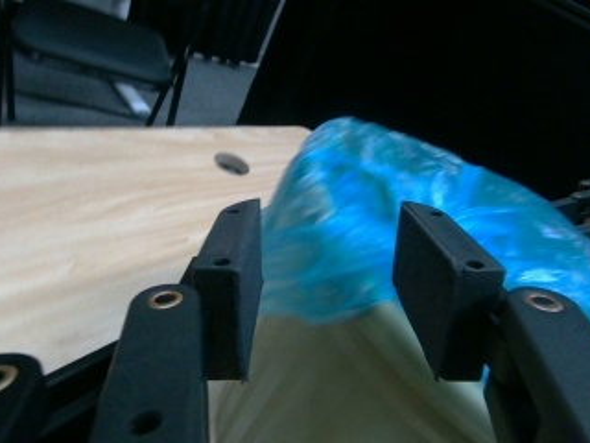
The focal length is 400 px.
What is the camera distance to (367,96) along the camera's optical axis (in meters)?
1.355

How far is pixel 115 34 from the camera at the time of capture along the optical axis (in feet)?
3.681

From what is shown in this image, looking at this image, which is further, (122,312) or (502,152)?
(502,152)

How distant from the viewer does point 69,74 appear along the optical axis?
165.1 cm

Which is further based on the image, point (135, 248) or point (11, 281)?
point (135, 248)

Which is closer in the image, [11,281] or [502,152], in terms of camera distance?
[11,281]

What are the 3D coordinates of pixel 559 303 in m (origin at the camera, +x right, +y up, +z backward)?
(0.045, -0.014, -0.068)

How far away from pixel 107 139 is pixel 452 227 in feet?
1.506

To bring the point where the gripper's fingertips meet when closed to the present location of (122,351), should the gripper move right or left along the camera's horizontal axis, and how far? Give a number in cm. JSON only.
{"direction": "left", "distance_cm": 3.4}

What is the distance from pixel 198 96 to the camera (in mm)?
2063

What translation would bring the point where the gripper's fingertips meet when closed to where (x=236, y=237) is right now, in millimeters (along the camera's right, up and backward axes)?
(-22, 4, 27)

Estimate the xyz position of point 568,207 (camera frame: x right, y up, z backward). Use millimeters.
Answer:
(216, 11, -315)

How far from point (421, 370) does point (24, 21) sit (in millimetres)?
1211

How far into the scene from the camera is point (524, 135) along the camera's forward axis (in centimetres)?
109.2

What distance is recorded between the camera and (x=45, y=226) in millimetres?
333

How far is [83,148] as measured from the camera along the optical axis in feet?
1.408

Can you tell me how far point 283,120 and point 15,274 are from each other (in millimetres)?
1373

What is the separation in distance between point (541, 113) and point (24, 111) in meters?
1.630

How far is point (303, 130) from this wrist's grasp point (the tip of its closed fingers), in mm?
648

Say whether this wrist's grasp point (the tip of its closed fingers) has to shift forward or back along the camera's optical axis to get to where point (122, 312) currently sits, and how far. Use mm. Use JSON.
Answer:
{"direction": "forward", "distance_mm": 191}

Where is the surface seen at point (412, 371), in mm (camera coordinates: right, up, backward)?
(31, -40, -107)

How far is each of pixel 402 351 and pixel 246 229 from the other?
0.055 metres

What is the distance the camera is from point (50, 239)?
32.5cm

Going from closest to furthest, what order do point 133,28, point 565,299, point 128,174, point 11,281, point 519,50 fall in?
point 565,299 < point 11,281 < point 128,174 < point 519,50 < point 133,28

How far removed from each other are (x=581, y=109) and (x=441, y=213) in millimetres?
1183

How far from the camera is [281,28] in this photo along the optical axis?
1.455 m

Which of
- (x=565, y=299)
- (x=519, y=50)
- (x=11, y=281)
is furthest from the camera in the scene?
(x=519, y=50)
